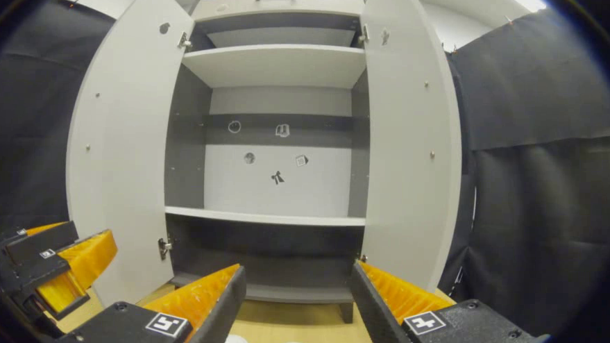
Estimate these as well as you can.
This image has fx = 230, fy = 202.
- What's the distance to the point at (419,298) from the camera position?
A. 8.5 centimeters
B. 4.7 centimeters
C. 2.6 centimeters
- A
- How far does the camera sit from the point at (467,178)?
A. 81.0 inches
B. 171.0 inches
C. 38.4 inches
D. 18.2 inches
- C
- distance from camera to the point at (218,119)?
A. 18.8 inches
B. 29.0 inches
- B
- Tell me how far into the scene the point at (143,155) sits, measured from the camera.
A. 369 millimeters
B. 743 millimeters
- A
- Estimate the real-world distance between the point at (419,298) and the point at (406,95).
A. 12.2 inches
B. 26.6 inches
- A
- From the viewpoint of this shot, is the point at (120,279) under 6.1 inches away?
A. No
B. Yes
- A
